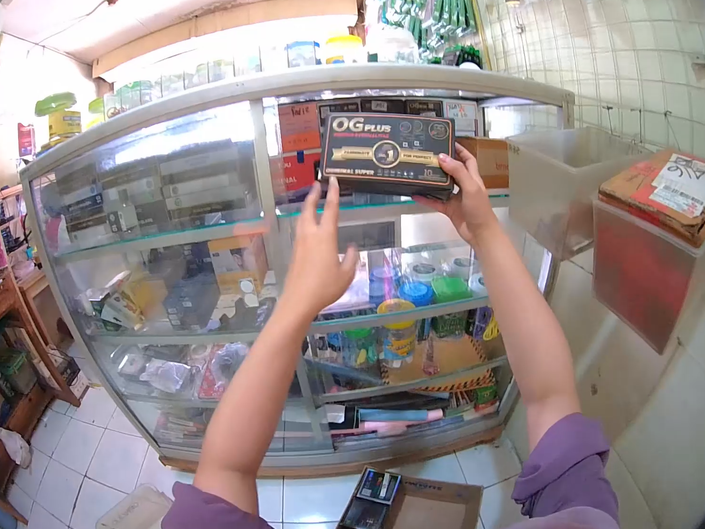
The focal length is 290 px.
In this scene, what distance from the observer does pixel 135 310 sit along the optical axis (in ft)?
1.794

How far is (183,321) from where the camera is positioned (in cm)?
54.0

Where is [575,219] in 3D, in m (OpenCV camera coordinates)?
(0.292, -0.056, 0.295)

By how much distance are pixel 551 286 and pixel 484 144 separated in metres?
0.359

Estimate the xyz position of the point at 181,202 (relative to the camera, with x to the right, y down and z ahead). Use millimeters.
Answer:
(-342, -123, 502)

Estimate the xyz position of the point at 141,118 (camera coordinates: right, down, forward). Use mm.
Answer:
(-339, -234, 334)

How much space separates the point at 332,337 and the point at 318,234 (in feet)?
1.764

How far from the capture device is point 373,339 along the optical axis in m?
0.733

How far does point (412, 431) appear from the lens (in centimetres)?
74.7

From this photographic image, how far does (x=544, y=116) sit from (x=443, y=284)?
544 mm

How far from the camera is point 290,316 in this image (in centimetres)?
27.9

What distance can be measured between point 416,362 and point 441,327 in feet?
0.713

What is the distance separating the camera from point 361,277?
0.813 meters

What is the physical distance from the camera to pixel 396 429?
0.749 m

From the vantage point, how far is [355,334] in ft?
2.408

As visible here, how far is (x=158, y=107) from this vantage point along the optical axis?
0.328 meters

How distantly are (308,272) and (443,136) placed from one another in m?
0.233
